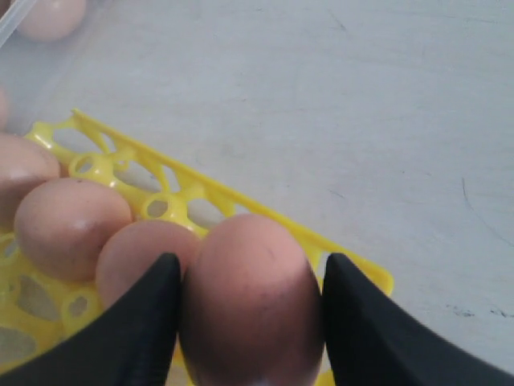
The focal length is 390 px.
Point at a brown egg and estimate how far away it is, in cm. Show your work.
Pixel: (250, 330)
Edges: (182, 299), (320, 299)
Apparent size = 320 - 182 = 138 px
Physical size ≈ 3.8 cm
Depth = focal length · physical size / apparent size = 390 · 3.8 / 138 = 10.7 cm
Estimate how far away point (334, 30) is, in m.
0.28
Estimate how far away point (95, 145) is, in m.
0.26
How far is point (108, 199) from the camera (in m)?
0.17
